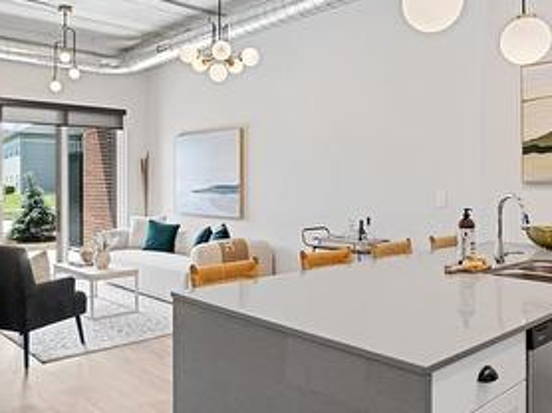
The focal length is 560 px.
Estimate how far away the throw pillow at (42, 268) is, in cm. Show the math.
Edges: (37, 250), (45, 281)
Physical size ≈ 25.2 cm
Apparent size = √((45 − 37)² + (281 − 250)²) = 32 px
Distance from the camera = focal length × physical size ÷ apparent size = 560 × 25.2 ÷ 32 = 441.0 cm
